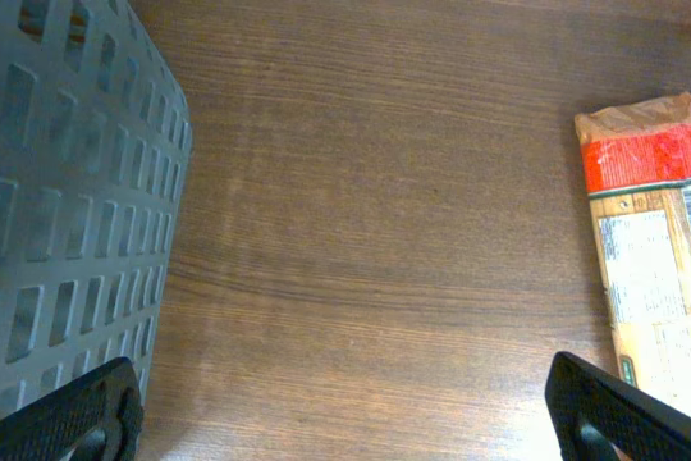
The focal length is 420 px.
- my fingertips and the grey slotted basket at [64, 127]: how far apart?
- 6.5 in
